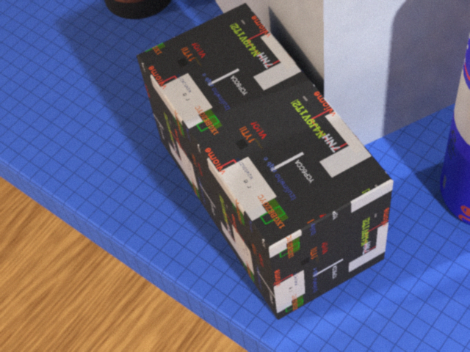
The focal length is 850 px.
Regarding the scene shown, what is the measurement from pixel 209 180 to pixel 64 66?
0.546ft

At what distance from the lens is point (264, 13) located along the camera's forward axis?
44.9cm

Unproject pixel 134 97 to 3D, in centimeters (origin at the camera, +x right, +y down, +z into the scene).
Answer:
(-6.0, -4.7, 50.2)

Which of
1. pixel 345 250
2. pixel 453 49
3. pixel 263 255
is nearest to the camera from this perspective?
pixel 263 255

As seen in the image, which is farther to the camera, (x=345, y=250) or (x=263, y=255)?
(x=345, y=250)

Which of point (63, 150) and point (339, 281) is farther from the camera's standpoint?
point (63, 150)

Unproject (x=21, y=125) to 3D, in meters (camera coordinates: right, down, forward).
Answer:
(-0.126, -0.030, 0.498)

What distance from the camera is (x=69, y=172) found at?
47.7 cm

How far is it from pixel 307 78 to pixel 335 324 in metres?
0.120

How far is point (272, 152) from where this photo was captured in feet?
1.244

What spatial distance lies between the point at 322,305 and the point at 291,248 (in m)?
0.067

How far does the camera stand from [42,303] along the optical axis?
4.661 feet

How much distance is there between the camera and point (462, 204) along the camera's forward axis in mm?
422

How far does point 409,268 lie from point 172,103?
0.145m

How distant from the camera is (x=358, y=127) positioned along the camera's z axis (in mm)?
451

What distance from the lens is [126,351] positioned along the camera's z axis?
1.360m

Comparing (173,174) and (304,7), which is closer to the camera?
(304,7)

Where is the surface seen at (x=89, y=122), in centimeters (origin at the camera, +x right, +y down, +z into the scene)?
(-8.5, -3.2, 49.5)

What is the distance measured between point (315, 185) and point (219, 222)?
0.082 metres

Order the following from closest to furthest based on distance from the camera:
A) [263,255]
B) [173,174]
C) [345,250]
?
1. [263,255]
2. [345,250]
3. [173,174]

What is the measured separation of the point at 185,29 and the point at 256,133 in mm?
164

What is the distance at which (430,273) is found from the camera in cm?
42.3

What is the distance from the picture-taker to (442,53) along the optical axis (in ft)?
1.420
